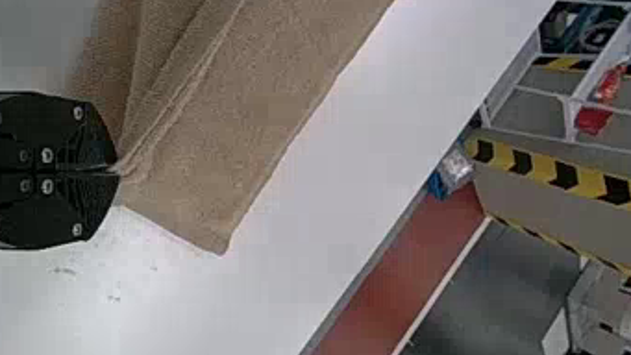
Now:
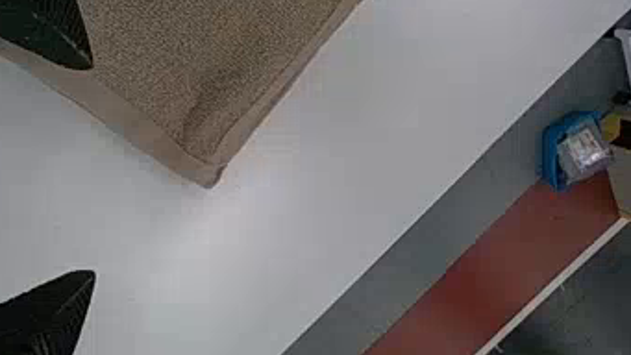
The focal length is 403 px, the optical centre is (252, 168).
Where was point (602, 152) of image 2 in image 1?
[469, 166]
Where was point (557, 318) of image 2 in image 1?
[451, 308]
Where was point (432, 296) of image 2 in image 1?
[354, 304]
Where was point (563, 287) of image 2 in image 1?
[452, 281]
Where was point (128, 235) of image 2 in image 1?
[221, 268]
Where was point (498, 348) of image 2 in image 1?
[410, 342]
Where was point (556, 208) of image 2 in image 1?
[441, 214]
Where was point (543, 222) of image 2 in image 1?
[433, 228]
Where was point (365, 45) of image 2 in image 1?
[359, 128]
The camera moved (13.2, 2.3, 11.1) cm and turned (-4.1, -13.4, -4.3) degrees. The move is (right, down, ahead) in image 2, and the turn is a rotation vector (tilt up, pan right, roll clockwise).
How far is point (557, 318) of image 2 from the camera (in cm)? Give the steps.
Same point in image 1: (451, 308)
Lens distortion: small
Without the rotation = (451, 308) rotated by (4.1, 13.4, 4.3) degrees = (566, 316)
Disparity in x = 566 − 557 = 9 px, too small to triangulate
Estimated depth ≈ 254.3 cm
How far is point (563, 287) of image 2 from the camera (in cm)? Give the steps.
Same point in image 1: (452, 281)
Lens distortion: small
Without the rotation = (452, 281) rotated by (4.1, 13.4, 4.3) degrees = (571, 286)
Disparity in x = 571 − 563 = 8 px, too small to triangulate
Estimated depth ≈ 238.0 cm
